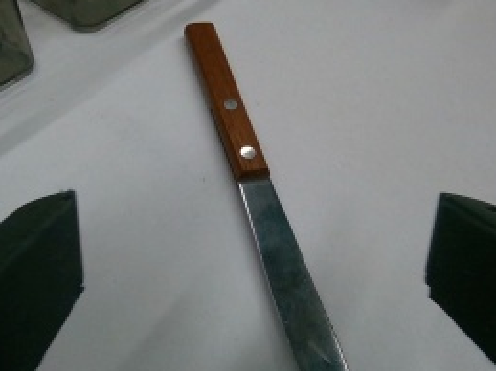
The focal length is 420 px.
[INFO] the wooden handle width (real): 0.014 metres.
[INFO] the knife vs the wooden handle farther: The wooden handle.
[INFO] the knife at (297, 305)–the wooden handle at (242, 148) distance: 0.063 metres.
